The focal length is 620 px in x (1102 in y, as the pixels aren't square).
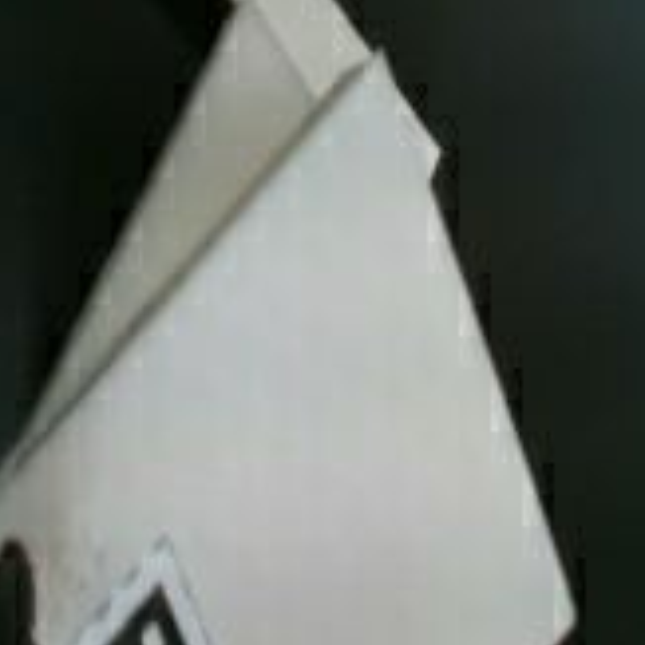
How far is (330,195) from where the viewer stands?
0.296ft

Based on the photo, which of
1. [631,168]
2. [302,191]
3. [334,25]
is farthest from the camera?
[631,168]

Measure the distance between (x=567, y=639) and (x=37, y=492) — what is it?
278mm

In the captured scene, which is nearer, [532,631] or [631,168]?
[532,631]

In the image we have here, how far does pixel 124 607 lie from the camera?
9.2cm

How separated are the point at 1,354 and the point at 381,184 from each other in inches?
7.96

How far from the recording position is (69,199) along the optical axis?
0.785 ft

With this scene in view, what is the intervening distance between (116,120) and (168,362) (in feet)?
0.549

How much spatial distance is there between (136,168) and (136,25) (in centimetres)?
3.1

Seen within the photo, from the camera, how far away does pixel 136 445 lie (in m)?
0.090

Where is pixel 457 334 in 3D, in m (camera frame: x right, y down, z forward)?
(0.021, 0.001, 0.096)

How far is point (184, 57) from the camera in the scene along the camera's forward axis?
240mm

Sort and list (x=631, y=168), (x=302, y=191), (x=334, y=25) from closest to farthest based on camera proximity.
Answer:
1. (x=302, y=191)
2. (x=334, y=25)
3. (x=631, y=168)

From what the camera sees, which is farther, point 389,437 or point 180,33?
point 180,33

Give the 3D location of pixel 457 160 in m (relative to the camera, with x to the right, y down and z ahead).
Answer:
(0.057, -0.039, 0.266)

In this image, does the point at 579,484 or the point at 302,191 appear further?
the point at 579,484

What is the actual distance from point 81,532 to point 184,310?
23 millimetres

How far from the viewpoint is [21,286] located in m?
0.240

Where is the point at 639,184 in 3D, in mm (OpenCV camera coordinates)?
(142, -35, 283)

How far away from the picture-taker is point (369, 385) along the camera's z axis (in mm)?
95

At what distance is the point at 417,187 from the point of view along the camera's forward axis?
0.303 feet

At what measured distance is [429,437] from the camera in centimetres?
9.8
